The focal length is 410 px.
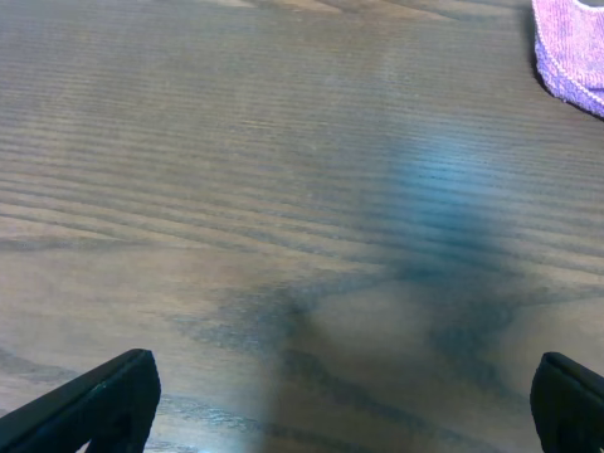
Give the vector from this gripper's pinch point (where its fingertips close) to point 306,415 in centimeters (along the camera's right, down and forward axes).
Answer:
(-0.6, 4.6, 7.8)

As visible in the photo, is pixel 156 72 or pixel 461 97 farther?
pixel 156 72

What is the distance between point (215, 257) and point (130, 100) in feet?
0.404

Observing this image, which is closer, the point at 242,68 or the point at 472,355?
the point at 472,355

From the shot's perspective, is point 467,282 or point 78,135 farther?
point 78,135

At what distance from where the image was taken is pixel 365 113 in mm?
238

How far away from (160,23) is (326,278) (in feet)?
0.712

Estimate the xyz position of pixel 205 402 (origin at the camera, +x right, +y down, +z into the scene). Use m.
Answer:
(-0.041, 0.076, 0.180)

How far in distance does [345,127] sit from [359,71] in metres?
0.045

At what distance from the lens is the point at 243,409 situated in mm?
177

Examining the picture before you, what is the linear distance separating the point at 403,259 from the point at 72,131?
0.678ft

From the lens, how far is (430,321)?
18.3 centimetres

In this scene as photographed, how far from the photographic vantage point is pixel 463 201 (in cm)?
20.7

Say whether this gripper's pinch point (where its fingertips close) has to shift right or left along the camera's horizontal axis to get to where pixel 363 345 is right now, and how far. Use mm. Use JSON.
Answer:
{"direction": "right", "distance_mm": 19}

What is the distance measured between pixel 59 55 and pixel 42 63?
0.038ft

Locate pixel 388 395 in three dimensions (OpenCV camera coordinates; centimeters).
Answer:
(3.7, 7.3, 17.3)

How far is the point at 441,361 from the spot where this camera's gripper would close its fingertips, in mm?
100

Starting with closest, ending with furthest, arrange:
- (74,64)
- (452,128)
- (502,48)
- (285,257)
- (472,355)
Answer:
(472,355) → (285,257) → (452,128) → (502,48) → (74,64)

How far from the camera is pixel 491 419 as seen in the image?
0.163 m

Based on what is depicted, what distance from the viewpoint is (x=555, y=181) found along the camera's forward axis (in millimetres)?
206

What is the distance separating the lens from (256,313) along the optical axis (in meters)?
0.194

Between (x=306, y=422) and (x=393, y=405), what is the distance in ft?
0.123

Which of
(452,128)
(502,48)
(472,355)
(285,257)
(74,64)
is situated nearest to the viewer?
(472,355)

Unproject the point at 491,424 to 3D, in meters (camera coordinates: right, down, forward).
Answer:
(0.079, 0.083, 0.163)

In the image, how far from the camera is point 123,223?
0.224 m

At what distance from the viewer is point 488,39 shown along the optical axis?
25.5 cm

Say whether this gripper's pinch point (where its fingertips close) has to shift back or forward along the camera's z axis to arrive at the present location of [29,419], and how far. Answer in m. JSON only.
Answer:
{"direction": "back", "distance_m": 0.029}
